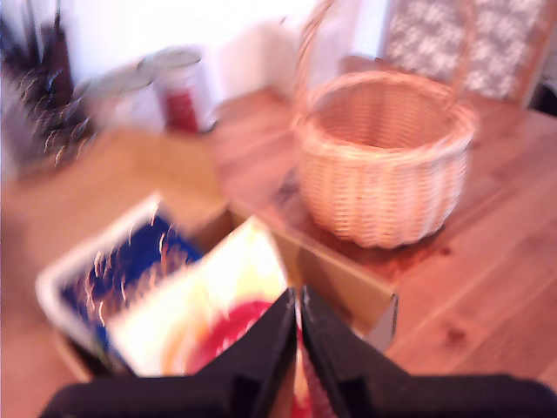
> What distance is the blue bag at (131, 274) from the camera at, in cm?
32.6 centimeters.
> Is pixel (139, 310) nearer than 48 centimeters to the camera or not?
Yes.
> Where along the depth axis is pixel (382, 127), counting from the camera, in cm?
54.0 centimeters.
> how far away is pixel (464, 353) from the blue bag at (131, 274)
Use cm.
28.6 centimeters.
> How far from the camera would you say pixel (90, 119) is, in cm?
56.2 centimeters.
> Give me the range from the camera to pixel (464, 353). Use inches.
13.2 inches.
